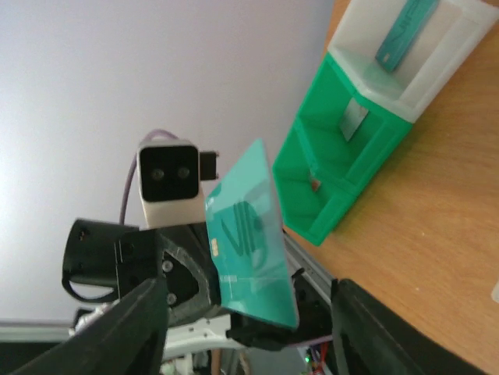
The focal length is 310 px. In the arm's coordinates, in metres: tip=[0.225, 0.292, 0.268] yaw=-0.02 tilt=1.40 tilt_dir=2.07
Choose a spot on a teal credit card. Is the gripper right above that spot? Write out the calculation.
Teal credit card: pixel (243, 214)
Where the gripper would land: (268, 295)
Error right in the picture ≈ -0.004 m
Error up in the picture ≈ 0.029 m
Picture right, in the arm's axes = (cos(yaw), sin(yaw)) = (cos(-0.02), sin(-0.02)) = (1.000, -0.020)
Picture up, in the arm's axes = (-sin(yaw), cos(yaw)) = (0.020, 1.000)
Move = error right · picture right + error up · picture up = -0.004 · (1.000, -0.020) + 0.029 · (0.020, 1.000) = (-0.003, 0.029) m
Goal = tip + move = (0.225, 0.292) + (-0.003, 0.029) = (0.222, 0.321) m
Length of the move = √((-0.003)² + 0.029²) = 0.029 m
Lined up (within 0.02 m)? 0.029 ≥ 0.02, so no
